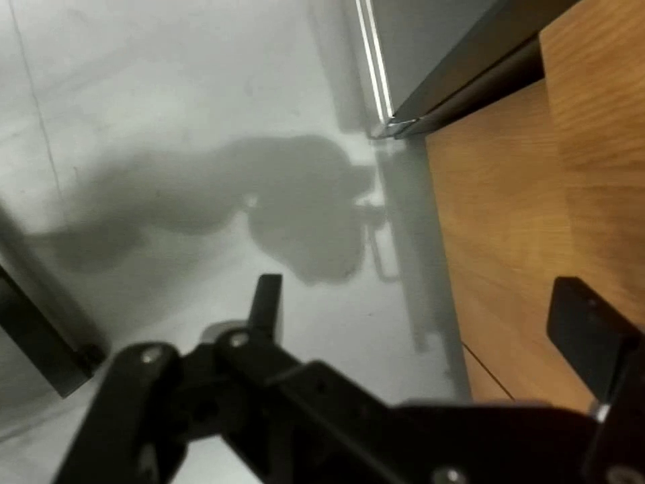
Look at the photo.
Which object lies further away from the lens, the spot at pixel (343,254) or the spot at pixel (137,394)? The spot at pixel (343,254)
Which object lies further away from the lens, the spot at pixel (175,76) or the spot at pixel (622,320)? The spot at pixel (175,76)
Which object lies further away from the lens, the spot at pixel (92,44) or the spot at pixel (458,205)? The spot at pixel (92,44)
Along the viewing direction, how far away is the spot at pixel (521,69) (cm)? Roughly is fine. Roughly 37 centimetres
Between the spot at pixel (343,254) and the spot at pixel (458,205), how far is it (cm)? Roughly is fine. Roughly 32 centimetres
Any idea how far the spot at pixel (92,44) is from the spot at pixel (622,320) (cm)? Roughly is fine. Roughly 101 centimetres
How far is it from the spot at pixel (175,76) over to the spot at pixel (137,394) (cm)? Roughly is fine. Roughly 92 centimetres
